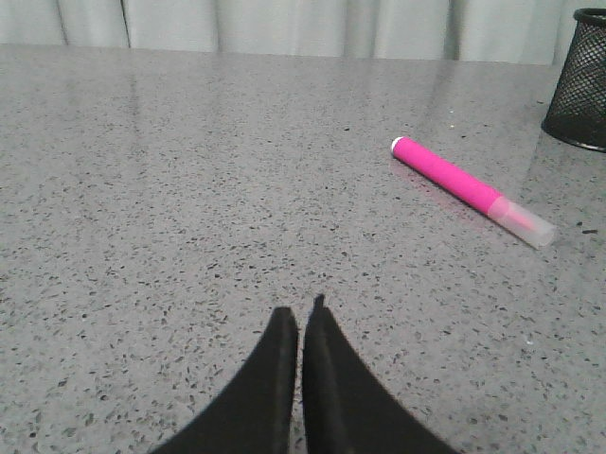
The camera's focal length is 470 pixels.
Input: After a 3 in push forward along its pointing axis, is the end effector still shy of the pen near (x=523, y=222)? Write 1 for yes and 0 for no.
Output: 1
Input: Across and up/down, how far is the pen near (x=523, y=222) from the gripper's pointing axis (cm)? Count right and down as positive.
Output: 12.5, 2.8
